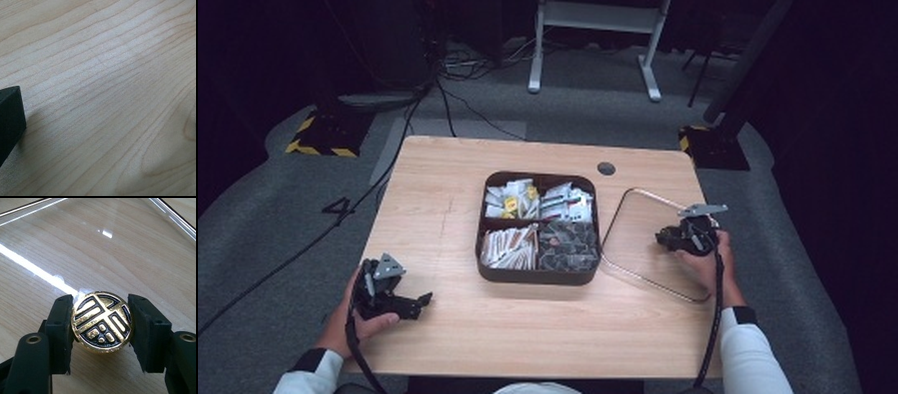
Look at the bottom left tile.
Looking through the camera, the round gold-and-black knob near (102, 321) is about 83 millimeters away.
The nearer to the camera, of the point at (55, 271) and the point at (18, 334), is the point at (18, 334).
Relative to the point at (129, 312), the point at (126, 237) is further back by 77 millimeters.
The distance of the round gold-and-black knob near (102, 321) from the point at (129, 312) is about 14 millimeters.
Depth comparison of the point at (72, 315) and the point at (175, 316): the farther is the point at (175, 316).
The range from the camera to the point at (73, 241) is 156 millimeters.
The actual distance between the point at (72, 315) and the point at (73, 241) is close to 92 millimeters.
The 3D distance between the point at (175, 316) and the point at (18, 334) comes to 114 millimeters.
